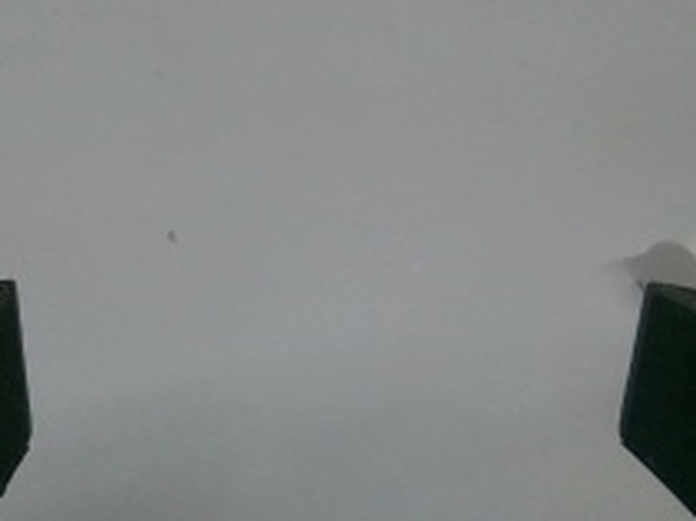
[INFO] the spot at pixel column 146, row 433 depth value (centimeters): 18.4
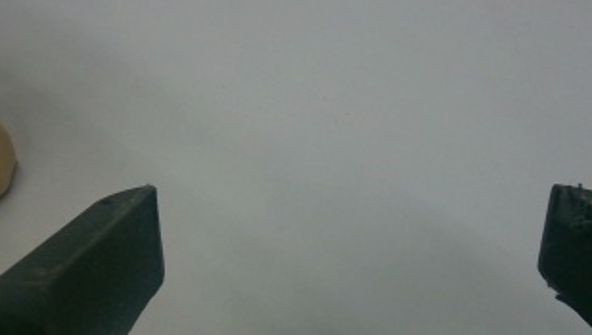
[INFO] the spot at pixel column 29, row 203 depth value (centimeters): 18.7
